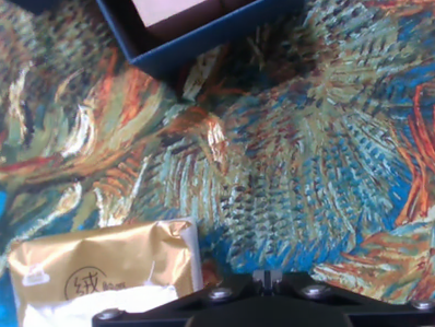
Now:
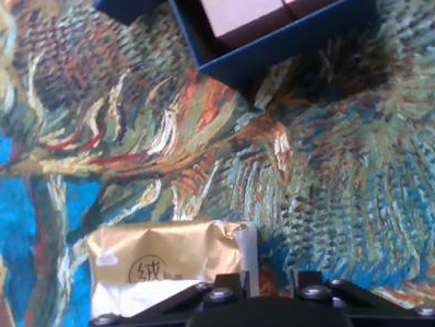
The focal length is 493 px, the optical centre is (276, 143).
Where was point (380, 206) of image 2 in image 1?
[317, 187]
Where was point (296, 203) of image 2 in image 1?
[236, 194]
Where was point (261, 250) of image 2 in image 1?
[202, 245]
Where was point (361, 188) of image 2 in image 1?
[297, 172]
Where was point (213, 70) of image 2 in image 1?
[145, 63]
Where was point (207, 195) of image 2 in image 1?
[137, 194]
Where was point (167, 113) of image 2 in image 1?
[82, 109]
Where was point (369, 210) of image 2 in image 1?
[307, 193]
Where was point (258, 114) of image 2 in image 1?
[188, 105]
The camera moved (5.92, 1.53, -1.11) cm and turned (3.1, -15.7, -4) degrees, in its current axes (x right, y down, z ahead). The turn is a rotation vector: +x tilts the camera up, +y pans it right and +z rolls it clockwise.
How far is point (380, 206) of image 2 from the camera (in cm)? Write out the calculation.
Match in image 1: (317, 187)
Lens distortion: small
Without the rotation = (317, 187) rotated by (-3.1, 15.7, 4) degrees = (456, 226)
Shift in x = 456 - 380 = 76 px
Pixels from centre = 456 - 276 = 180 px
Depth = (focal length · move right - pixels from centre · move ahead) / shift = (493 · 5.92 - 180 · (-1.11)) / 76 = (2918.56 - (-199.8)) / 76 = 3118.36 / 76 = 41.0 cm
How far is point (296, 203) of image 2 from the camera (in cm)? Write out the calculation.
Match in image 1: (236, 194)
Lens distortion: small
Without the rotation = (236, 194) rotated by (-3.1, 15.7, 4) degrees = (368, 224)
Shift in x = 368 - 296 = 72 px
Pixels from centre = 368 - 276 = 92 px
Depth = (focal length · move right - pixels from centre · move ahead) / shift = (493 · 5.92 - 92 · (-1.11)) / 72 = (2918.56 - (-102.12)) / 72 = 3020.68 / 72 = 42.0 cm
